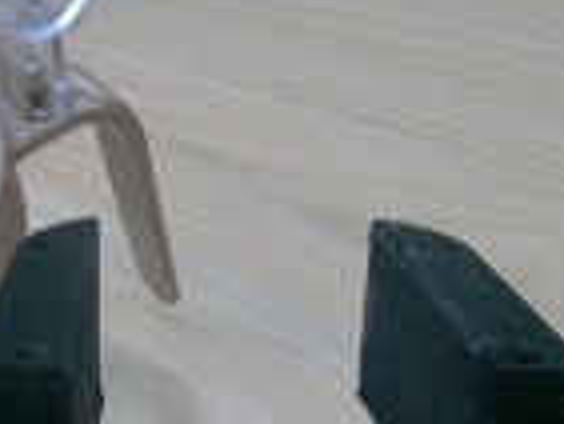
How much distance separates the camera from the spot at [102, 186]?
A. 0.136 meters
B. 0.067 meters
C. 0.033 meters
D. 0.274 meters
D
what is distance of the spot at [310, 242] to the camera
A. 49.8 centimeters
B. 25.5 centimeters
B
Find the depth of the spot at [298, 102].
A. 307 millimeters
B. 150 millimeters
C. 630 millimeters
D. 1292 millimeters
A
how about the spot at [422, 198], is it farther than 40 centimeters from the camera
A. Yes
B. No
B
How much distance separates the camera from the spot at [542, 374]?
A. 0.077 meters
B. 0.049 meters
A
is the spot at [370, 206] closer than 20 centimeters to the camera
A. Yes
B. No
B
